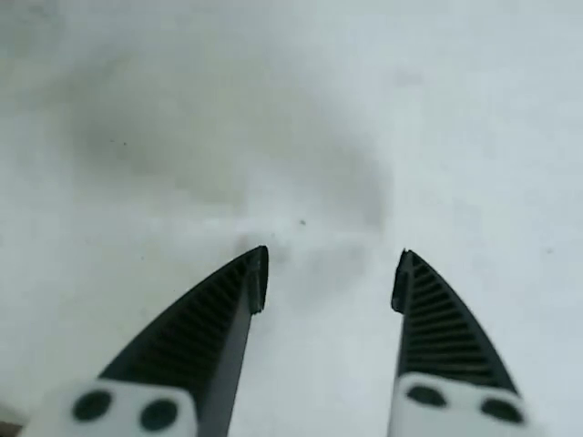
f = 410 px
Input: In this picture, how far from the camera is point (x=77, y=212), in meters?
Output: 0.142 meters.
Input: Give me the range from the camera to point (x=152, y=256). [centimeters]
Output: 14.7 centimeters.
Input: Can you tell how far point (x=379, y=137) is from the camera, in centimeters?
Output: 12.0 centimeters.
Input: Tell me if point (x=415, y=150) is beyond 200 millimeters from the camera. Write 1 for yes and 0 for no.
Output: 0
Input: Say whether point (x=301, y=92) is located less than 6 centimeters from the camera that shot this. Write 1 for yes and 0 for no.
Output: 0
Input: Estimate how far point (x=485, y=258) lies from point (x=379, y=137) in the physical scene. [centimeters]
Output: 5.3 centimeters.
